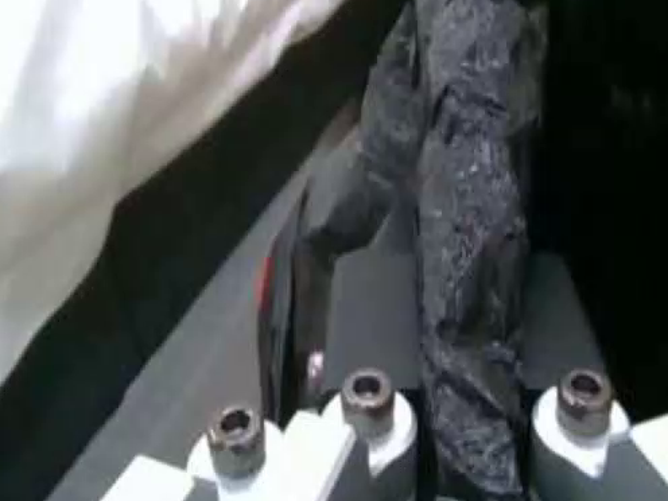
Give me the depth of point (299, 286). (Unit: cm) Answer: 16.1
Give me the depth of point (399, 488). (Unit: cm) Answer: 9.6
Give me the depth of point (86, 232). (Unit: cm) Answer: 40.3
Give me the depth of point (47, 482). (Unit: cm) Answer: 43.2
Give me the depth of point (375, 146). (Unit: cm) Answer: 14.4
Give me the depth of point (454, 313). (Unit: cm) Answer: 9.7
